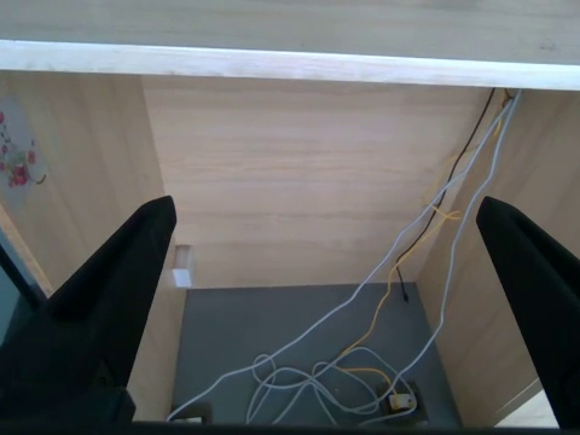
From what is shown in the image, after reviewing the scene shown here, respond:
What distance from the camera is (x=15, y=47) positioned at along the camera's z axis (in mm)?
239

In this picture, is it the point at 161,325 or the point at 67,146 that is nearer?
the point at 67,146

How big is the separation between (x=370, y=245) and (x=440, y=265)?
19.5cm

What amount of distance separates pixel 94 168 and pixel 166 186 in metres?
0.37

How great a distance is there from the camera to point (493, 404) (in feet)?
2.88

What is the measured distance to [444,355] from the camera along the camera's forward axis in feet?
3.56

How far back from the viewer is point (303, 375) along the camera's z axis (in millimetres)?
1054

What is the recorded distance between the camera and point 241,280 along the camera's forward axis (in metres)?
1.18

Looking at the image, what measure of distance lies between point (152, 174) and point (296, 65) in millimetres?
619

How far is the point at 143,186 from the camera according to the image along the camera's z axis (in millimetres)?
742

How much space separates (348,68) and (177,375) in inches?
38.84

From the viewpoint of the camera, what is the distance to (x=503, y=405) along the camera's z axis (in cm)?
85.0

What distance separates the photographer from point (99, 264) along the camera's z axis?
97 mm

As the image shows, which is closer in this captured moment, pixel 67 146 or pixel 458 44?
pixel 458 44

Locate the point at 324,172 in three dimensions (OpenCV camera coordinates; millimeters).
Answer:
(80, -101, 926)

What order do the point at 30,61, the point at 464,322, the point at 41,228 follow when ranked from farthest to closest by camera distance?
the point at 464,322 > the point at 41,228 > the point at 30,61

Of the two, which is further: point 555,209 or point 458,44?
point 555,209

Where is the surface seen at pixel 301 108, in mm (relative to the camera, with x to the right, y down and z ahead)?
(24, -213, 803)

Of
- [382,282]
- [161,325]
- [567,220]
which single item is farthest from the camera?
[382,282]

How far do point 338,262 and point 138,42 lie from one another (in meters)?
0.98

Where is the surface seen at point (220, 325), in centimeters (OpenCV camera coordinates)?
(-19.1, 30.4, 112.9)

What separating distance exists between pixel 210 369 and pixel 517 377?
2.352 ft

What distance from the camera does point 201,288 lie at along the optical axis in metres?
1.19
